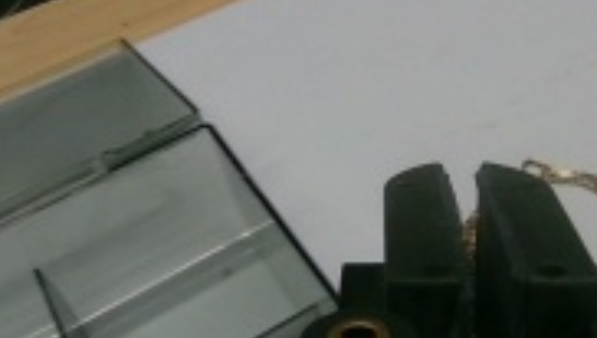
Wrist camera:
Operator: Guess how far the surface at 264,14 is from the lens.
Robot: 34.0cm, roughly.
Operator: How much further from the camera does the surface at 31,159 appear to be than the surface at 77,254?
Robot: 5.4cm behind.
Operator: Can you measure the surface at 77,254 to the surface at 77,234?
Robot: Just about 0.9cm.
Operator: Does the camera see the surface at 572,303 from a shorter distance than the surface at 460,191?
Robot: yep
